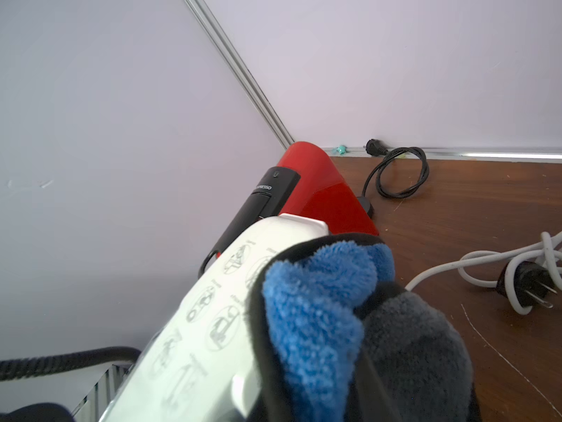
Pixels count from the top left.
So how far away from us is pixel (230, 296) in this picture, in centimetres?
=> Approximately 10.4 centimetres.
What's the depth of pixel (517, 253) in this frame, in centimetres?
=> Approximately 23.8 centimetres.
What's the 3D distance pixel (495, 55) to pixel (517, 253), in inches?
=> Approximately 9.7 inches.
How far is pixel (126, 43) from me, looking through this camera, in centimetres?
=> Approximately 53.7 centimetres.
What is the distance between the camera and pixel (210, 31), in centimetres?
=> Approximately 60.6 centimetres.
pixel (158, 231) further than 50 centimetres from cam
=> Yes.
